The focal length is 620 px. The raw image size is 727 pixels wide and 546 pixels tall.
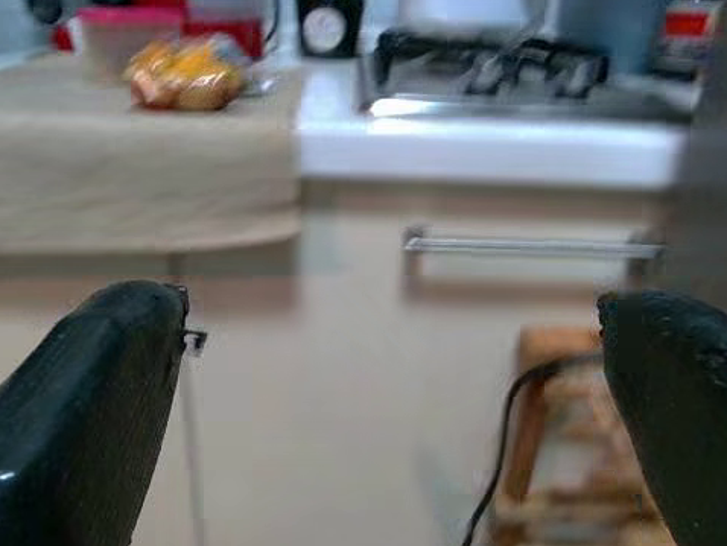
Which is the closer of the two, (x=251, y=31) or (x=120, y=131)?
(x=120, y=131)

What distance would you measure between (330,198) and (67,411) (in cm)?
39.6

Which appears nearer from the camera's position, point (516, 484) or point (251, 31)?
point (516, 484)

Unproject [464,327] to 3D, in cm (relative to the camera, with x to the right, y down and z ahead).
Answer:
(8.0, 4.3, 49.8)

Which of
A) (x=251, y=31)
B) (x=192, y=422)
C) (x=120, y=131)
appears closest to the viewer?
(x=120, y=131)

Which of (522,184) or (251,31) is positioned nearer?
(522,184)

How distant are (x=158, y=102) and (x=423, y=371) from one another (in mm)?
296

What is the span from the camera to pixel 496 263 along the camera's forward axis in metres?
0.473

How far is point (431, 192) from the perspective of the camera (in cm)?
45.0

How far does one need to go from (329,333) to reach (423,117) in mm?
187

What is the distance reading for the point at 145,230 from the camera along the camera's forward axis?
43.4 cm

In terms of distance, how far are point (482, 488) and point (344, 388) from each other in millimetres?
164

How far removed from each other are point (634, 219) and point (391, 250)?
0.592 ft

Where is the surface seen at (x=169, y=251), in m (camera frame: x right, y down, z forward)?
(-0.151, -0.017, 0.472)

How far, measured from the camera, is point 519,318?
0.493 meters

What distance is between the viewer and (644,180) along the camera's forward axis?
435 millimetres

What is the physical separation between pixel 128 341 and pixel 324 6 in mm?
802

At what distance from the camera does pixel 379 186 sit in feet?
1.468

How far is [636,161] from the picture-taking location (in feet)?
1.412

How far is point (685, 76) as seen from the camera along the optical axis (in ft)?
2.400

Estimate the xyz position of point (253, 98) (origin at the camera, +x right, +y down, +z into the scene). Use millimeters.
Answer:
(-94, -148, 510)

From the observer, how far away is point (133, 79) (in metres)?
0.435

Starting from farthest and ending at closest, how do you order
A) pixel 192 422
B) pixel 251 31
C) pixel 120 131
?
pixel 251 31
pixel 192 422
pixel 120 131
